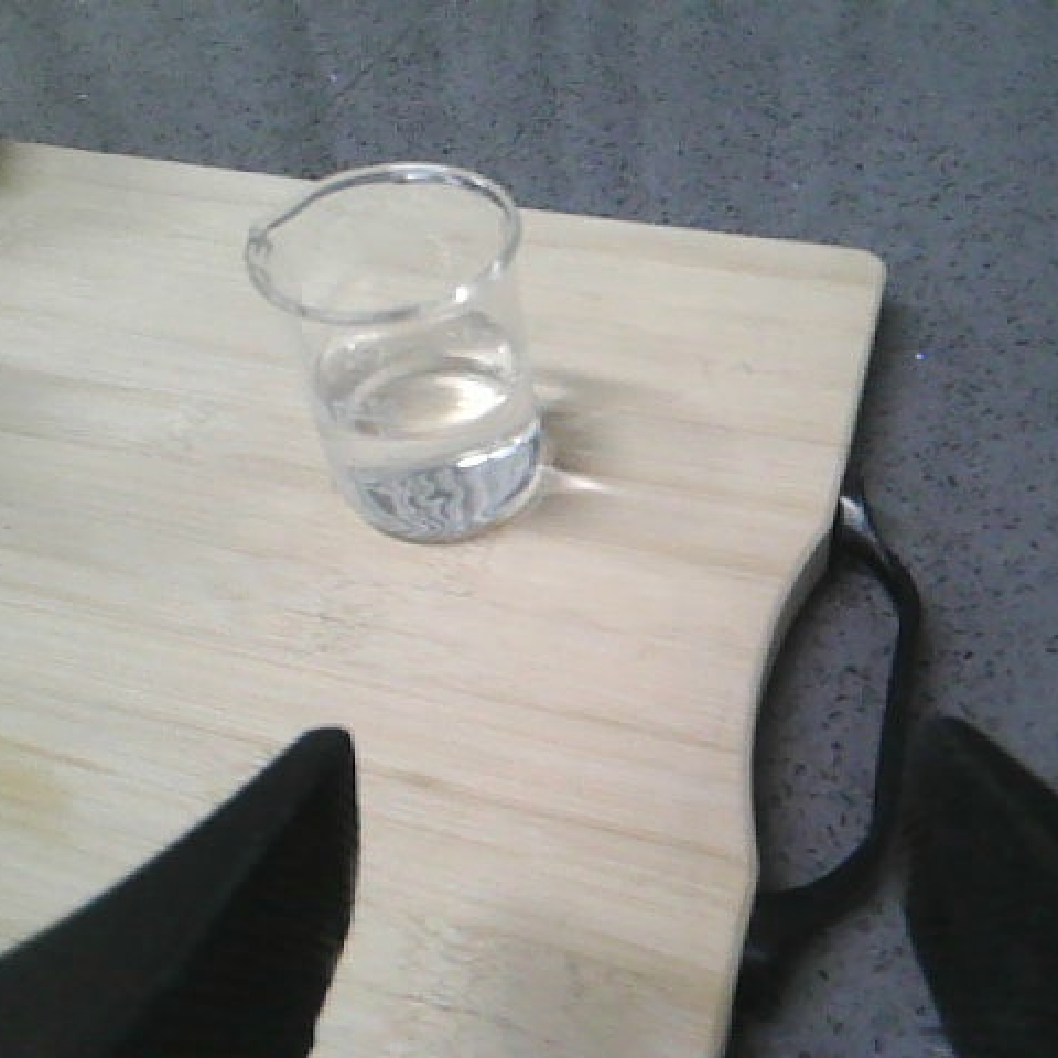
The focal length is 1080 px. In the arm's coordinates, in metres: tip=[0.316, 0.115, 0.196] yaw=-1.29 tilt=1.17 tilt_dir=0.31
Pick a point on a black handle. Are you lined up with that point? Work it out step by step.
Black handle: at (898, 717)
Going straight down, the gripper lands at: (678, 1011)
Error right in the image ≈ 0.041 m
Error up in the image ≈ 0.052 m
Image right, in the arm's axes = (cos(yaw), sin(yaw)) = (cos(-1.29), sin(-1.29)) = (0.277, -0.961)
Image up, in the arm's axes = (-sin(yaw), cos(yaw)) = (0.961, 0.277)
Move = error right × image right + error up × image up = 0.041 × (0.277, -0.961) + 0.052 × (0.961, 0.277) = (0.061, -0.025) m
Target = tip + move = (0.316, 0.115) + (0.061, -0.025) = (0.377, 0.090) m
Length of the move = √(0.061² + (-0.025)²) = 0.066 m
Lined up (within 0.02 m)? 0.066 ≥ 0.02, so no
